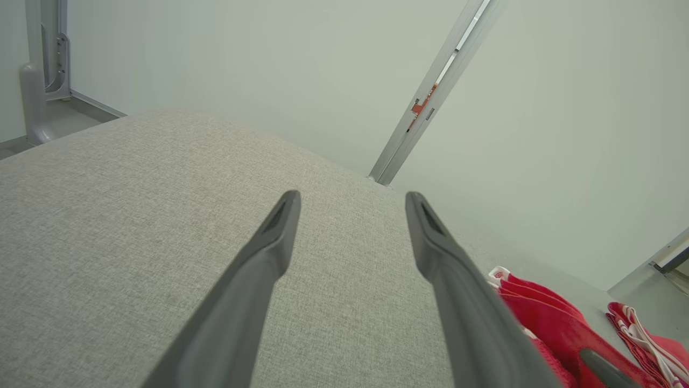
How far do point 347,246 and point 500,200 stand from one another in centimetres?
70.1

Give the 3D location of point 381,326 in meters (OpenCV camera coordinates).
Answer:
(0.033, 0.128, 0.233)

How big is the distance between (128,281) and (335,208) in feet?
0.725

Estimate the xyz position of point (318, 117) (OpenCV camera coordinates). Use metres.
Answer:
(-0.076, -0.191, 0.753)

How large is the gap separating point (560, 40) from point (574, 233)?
1.984ft

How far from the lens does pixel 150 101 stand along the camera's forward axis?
784 millimetres

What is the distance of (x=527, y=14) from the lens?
591 millimetres

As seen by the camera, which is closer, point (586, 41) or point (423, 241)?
point (423, 241)

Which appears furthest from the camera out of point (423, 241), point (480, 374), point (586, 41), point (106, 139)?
point (586, 41)

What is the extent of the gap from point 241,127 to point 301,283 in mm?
314

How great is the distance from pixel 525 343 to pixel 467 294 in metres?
0.015

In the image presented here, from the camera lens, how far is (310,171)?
1.320ft

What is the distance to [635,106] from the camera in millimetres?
652

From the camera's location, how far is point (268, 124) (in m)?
0.778

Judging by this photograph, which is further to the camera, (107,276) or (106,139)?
(106,139)

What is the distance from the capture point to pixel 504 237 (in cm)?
86.7

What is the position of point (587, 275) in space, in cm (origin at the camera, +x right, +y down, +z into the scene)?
(87.3, 32.9, 90.8)

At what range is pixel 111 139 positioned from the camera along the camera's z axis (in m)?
0.294

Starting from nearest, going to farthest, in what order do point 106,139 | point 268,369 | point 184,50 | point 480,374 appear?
point 480,374 → point 268,369 → point 106,139 → point 184,50

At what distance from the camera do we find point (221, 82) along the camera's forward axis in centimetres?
73.5

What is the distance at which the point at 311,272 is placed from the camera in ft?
0.812

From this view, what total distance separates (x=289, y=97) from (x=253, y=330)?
0.738 m

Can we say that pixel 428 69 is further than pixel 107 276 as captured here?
Yes
